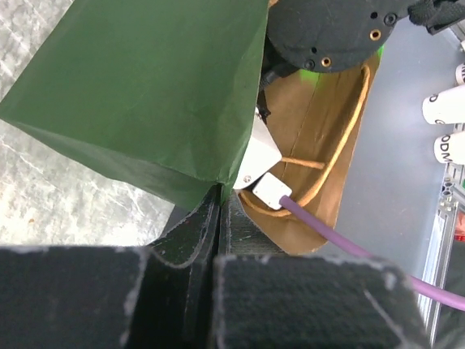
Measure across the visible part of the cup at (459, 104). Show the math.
Physical size ≈ 7.1 cm
Opposite edges: (459, 86), (460, 122)
Size in the image = √((460 − 459)² + (122 − 86)²) = 36 px
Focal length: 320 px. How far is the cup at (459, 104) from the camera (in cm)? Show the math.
Distance = focal length × physical size ÷ size in the image = 320 × 7.1 ÷ 36 = 63.1 cm
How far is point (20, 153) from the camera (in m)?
0.33
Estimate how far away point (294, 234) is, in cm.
22.2
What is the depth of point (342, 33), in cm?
13.3
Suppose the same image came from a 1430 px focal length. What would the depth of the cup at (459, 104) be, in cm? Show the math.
Distance = focal length × physical size ÷ size in the image = 1430 × 7.1 ÷ 36 = 282.0 cm
